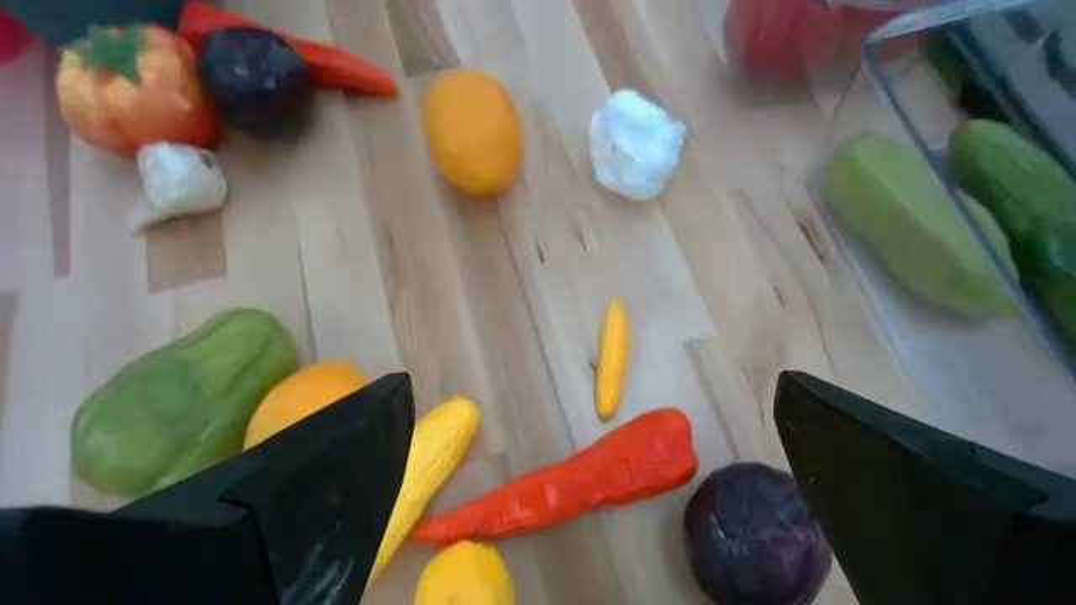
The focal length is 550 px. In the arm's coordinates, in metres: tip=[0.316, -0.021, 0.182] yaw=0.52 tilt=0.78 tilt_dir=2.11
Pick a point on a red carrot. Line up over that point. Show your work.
Red carrot: at (564, 481)
Going straight down, the gripper lands at: (571, 484)
Offset right in the picture: about -0.004 m
Offset up in the picture: about 0.001 m
Picture right, in the arm's axes = (cos(yaw), sin(yaw)) = (cos(0.52), sin(0.52)) = (0.868, 0.497)
Picture up, in the arm's axes = (-sin(yaw), cos(yaw)) = (-0.497, 0.868)
Move = offset right * picture right + offset up * picture up = -0.004 * (0.868, 0.497) + 0.001 * (-0.497, 0.868) = (-0.004, -0.001) m
Goal = tip + move = (0.316, -0.021) + (-0.004, -0.001) = (0.312, -0.022) m
Distance to move = sqrt((-0.004)^2 + (-0.001)^2) = 0.004 m
Lined up before moving (within 0.02 m)? 0.004 < 0.02, so yes
